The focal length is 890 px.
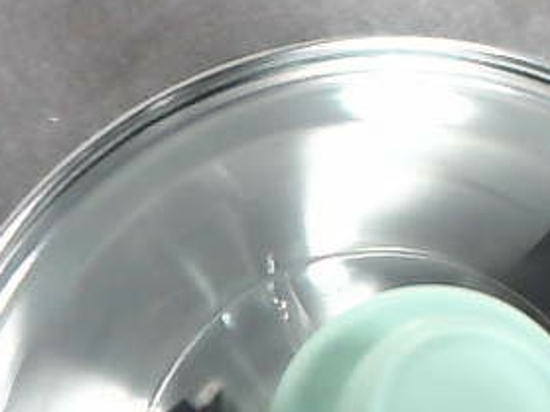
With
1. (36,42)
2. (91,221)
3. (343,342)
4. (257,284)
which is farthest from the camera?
(36,42)

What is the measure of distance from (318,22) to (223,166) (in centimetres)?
17.8

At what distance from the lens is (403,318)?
0.121m

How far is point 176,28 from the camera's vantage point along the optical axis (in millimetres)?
341

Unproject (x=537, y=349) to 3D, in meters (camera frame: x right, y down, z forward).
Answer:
(0.034, 0.019, 0.113)

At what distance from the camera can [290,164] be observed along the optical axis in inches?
7.11

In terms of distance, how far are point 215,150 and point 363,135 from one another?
0.029 metres

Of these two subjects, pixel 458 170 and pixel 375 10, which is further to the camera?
pixel 375 10

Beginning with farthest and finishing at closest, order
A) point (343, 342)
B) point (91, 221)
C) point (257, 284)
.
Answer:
point (257, 284) > point (91, 221) > point (343, 342)

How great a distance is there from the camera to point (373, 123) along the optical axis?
17.8cm

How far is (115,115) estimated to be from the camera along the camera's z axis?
0.330m

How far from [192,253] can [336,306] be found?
0.112 feet

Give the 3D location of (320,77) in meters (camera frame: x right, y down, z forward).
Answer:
(0.009, -0.025, 0.173)

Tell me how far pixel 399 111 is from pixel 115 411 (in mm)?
78

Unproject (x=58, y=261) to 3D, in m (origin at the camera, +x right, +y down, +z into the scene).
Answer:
(-0.038, 0.010, 0.165)

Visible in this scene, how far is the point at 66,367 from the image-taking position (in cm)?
16.5

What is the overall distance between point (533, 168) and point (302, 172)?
4.7 cm

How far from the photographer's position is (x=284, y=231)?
7.36 inches

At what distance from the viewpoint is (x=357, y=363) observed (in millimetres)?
119

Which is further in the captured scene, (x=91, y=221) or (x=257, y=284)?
(x=257, y=284)

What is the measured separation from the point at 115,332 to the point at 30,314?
0.054ft

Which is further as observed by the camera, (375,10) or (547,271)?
(375,10)

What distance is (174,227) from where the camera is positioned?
17.6cm
